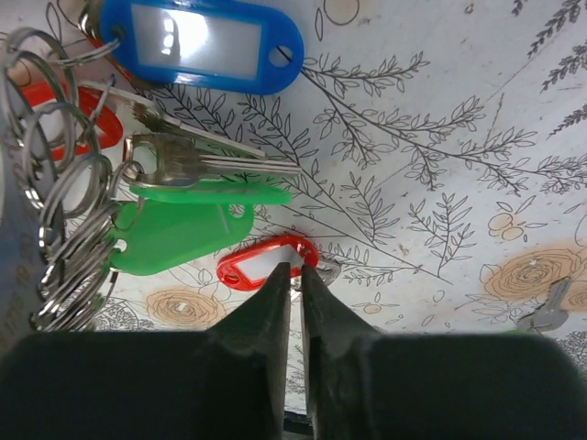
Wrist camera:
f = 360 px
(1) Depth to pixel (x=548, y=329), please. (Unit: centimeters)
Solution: That's 20.1 cm.
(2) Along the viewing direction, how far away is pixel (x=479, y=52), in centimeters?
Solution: It's roughly 9.2 cm from the lens.
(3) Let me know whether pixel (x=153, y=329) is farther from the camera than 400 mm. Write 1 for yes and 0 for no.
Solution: 0
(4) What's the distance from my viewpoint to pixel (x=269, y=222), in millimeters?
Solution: Estimated at 138 mm.
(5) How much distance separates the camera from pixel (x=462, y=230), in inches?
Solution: The depth is 5.6 in.
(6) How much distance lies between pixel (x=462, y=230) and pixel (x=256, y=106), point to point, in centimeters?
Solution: Close to 9.4 cm.
